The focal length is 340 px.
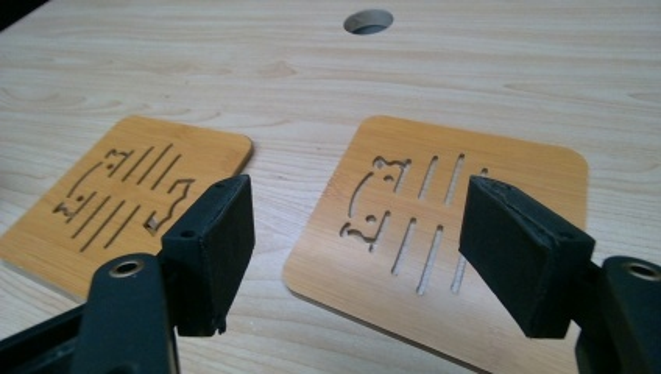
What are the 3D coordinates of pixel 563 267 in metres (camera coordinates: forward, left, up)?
(0.068, -0.047, -0.016)

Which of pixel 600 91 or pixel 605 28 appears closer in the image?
pixel 600 91

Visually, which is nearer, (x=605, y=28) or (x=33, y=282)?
(x=33, y=282)

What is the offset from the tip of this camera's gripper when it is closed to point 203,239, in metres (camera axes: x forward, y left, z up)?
(-0.043, 0.035, -0.004)

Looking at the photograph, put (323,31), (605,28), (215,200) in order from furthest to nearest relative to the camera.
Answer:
(323,31)
(605,28)
(215,200)

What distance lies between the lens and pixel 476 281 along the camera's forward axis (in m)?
0.167

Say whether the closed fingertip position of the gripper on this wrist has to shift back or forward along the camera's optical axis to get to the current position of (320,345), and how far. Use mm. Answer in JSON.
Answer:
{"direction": "forward", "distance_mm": 52}

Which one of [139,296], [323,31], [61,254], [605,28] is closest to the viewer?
[139,296]

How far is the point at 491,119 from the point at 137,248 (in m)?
0.246

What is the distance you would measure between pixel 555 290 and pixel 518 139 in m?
0.172

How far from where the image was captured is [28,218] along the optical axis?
0.785 feet

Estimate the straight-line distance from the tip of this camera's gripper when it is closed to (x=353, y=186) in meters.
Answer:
0.103

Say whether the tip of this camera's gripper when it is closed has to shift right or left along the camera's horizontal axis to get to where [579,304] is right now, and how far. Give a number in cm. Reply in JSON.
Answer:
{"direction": "right", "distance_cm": 4.2}

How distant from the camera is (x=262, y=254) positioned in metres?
0.199

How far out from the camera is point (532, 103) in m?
0.235

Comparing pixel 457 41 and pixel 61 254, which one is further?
pixel 457 41

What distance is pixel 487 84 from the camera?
25.4 centimetres

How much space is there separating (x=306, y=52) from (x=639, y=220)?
27.7cm

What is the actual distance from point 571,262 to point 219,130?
0.841 ft

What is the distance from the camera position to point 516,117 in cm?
22.9

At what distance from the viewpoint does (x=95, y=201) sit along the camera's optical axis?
0.238 m

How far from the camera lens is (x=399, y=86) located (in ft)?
0.884

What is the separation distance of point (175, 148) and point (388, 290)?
18.9cm

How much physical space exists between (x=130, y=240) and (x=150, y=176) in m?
0.052

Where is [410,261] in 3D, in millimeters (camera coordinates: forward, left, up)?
(180, -43, -39)

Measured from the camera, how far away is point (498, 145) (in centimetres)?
21.5

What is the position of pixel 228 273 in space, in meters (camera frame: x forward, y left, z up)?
(0.081, 0.024, -0.021)
